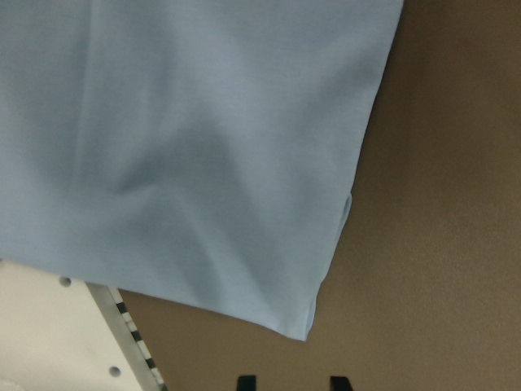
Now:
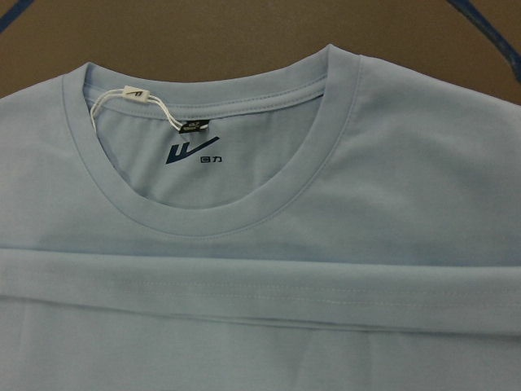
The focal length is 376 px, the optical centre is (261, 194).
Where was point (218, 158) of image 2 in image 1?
out of view
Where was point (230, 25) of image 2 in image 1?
out of view
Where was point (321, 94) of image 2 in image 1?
out of view
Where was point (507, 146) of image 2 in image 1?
out of view
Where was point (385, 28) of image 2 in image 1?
out of view
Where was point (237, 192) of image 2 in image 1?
out of view
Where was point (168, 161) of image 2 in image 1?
out of view
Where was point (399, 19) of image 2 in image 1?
out of view
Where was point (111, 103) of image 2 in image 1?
out of view
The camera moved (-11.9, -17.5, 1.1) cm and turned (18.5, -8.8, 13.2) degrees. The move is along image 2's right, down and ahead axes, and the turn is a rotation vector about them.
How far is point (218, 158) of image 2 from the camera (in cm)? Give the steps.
In image 1: out of view, so can't triangulate
Depth by eye: about 23.5 cm
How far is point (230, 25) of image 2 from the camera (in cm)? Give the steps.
In image 1: out of view, so can't triangulate
Depth by eye: about 23.8 cm
